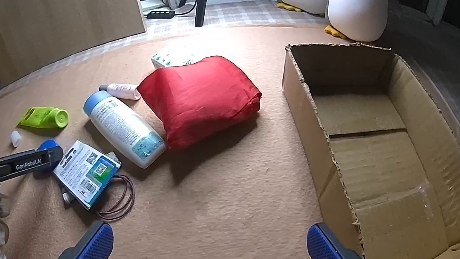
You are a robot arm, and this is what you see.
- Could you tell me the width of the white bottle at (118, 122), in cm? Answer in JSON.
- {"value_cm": 4.4}
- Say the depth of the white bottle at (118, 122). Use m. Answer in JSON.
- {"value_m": 0.244}
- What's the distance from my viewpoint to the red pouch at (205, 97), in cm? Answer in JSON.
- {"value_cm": 22.2}
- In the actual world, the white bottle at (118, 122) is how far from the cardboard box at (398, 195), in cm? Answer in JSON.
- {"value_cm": 31.5}
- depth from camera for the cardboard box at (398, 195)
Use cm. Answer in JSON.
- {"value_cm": 17.7}
